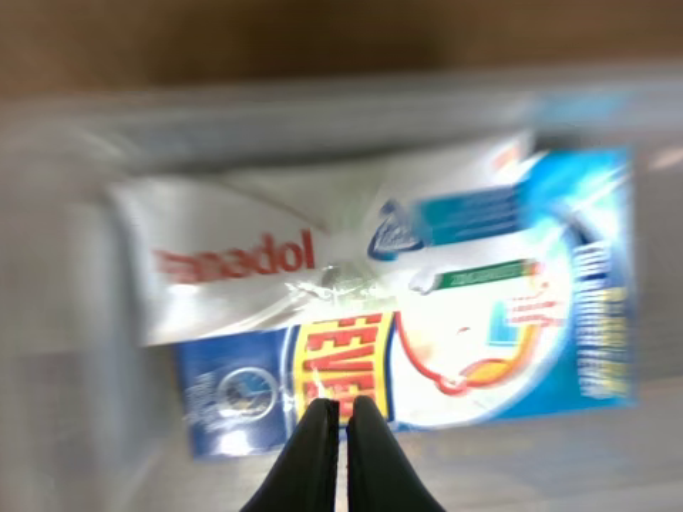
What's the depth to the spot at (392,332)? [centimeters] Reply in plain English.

The camera is separated from the spot at (392,332) by 17.2 cm.

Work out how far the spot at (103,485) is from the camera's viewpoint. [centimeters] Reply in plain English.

The spot at (103,485) is at a depth of 20.0 cm.

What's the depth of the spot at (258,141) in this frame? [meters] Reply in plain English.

The distance from the camera to the spot at (258,141) is 0.189 m.

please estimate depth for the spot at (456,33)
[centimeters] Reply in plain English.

Looking through the camera, the spot at (456,33) is about 19.3 cm away.

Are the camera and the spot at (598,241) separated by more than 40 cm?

no

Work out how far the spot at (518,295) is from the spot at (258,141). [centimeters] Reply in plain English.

Measured in 3D, the distance from the spot at (518,295) to the spot at (258,141) is 11.9 cm.

